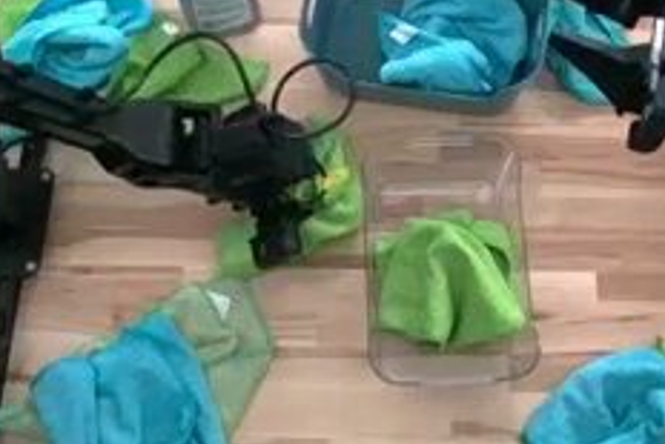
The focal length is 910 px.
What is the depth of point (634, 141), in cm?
65.2
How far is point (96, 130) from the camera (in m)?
0.782
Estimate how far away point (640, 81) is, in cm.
64.8
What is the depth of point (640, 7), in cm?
72.4
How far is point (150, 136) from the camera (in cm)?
82.8
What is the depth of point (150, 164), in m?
0.820
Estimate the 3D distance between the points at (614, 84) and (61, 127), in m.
0.449
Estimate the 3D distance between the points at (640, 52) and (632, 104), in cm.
4.1
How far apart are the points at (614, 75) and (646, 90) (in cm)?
3.3
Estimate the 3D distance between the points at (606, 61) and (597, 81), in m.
0.020
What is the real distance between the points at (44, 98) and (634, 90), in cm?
46.5
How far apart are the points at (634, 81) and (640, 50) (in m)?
0.024
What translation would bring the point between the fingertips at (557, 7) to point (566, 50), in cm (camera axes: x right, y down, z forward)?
0.3, 3.4, -1.8
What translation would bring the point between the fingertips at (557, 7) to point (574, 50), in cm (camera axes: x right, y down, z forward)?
0.8, 3.4, -2.3
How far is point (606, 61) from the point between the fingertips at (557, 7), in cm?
6.0
